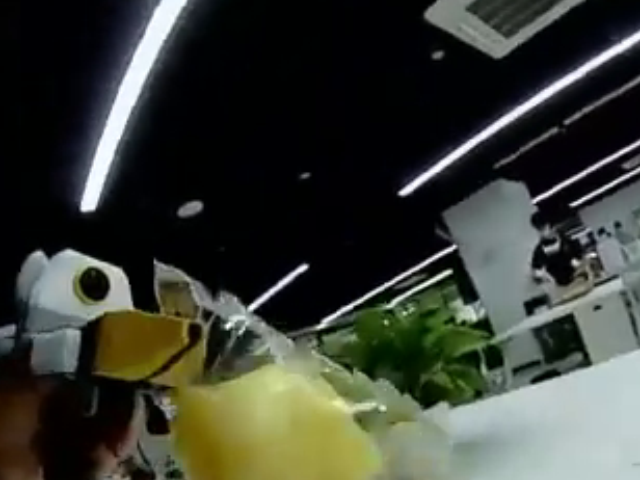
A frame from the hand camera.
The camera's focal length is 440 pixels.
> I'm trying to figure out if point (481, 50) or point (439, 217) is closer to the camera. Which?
point (481, 50)
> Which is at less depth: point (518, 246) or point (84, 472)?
point (84, 472)
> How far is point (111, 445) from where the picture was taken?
about 19 cm
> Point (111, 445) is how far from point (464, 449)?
about 76 cm
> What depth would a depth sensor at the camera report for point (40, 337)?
about 18 cm
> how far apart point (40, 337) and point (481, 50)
about 290 cm
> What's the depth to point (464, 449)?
about 76 cm
